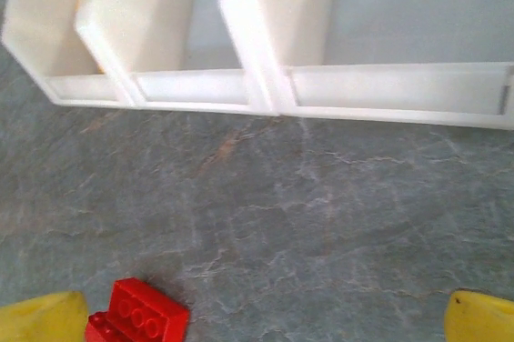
Question: Moving the tray @ (380, 92) away from the photo's centre by pulling: which side is the puller on, left or right? Format: JSON
Answer: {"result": "right"}

Question: Which side edge of the frame is the tray @ (380, 92) closest to: left or right? Format: JSON
Answer: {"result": "right"}

